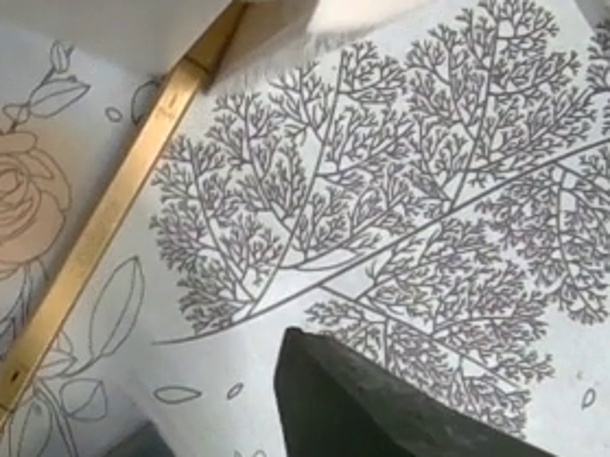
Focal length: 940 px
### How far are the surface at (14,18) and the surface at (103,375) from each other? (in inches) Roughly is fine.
3

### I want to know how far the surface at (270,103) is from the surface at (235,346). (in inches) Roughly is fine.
2

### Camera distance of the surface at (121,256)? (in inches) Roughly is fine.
7

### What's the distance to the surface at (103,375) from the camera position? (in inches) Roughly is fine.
7

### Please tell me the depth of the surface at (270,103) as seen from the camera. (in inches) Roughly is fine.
7

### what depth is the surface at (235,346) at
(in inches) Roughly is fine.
7

